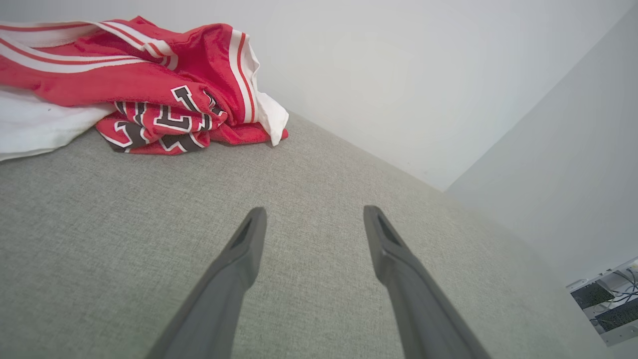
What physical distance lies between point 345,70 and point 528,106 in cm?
49.4

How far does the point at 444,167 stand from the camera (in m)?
0.74

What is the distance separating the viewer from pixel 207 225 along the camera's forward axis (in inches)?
7.66

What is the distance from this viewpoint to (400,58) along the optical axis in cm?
55.7

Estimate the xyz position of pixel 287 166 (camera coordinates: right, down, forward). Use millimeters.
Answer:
(-35, -5, 288)

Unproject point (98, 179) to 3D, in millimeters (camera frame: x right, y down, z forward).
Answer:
(-167, 7, 181)

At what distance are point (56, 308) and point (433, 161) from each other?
78.3 centimetres

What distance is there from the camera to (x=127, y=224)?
170 mm

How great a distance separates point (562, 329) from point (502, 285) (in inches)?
5.12

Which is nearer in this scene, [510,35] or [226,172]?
[226,172]

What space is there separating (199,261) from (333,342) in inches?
4.55

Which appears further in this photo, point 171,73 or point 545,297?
point 545,297

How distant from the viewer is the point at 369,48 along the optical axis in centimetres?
54.6

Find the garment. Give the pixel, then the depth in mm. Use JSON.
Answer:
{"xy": [150, 85], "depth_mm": 199}

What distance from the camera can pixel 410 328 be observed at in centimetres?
6.0

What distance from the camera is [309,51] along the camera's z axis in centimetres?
55.3

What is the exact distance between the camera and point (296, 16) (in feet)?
1.68

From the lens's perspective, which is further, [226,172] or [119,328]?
[226,172]
